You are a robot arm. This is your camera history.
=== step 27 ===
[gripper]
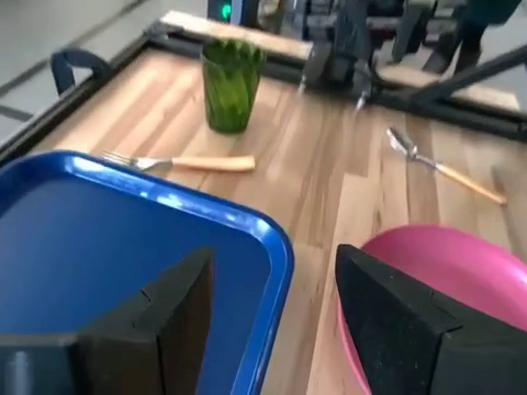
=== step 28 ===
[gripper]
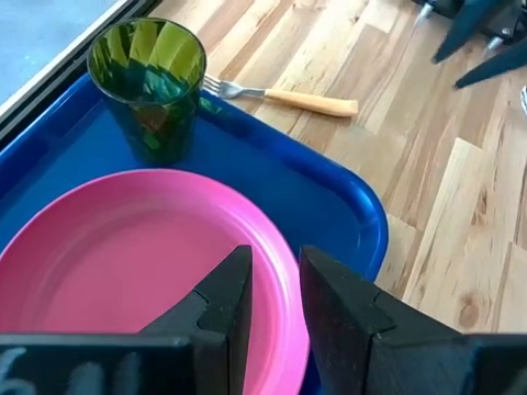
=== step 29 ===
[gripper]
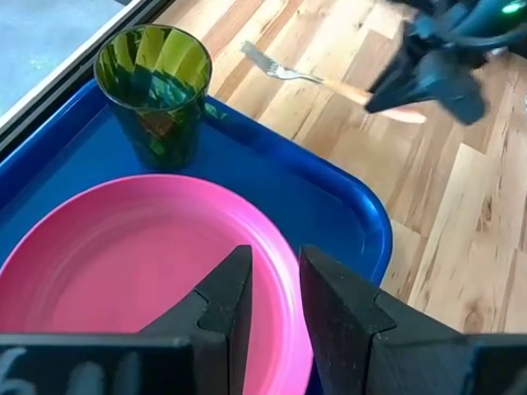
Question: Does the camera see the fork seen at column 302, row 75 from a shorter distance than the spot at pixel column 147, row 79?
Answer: No.

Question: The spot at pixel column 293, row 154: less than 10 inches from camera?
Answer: No.

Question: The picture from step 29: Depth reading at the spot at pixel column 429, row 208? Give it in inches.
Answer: The camera is 15.7 inches from the spot at pixel column 429, row 208.

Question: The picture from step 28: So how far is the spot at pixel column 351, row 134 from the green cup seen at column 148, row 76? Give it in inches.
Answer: Somewhere around 9.1 inches.

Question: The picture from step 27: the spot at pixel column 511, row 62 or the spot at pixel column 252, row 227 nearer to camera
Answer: The spot at pixel column 252, row 227 is in front.

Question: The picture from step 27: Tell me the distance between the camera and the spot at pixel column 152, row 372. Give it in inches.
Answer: 2.2 inches, roughly.

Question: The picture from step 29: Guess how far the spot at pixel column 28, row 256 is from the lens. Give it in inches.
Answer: 10.7 inches or so.

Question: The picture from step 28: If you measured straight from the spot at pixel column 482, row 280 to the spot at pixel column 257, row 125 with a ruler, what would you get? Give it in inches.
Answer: Just about 11.1 inches.

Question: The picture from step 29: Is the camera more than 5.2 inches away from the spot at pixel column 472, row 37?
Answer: Yes.

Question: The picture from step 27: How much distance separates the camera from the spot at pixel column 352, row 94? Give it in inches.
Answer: Looks like 25.4 inches.

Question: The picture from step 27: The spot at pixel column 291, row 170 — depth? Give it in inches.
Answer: Depth: 19.8 inches.

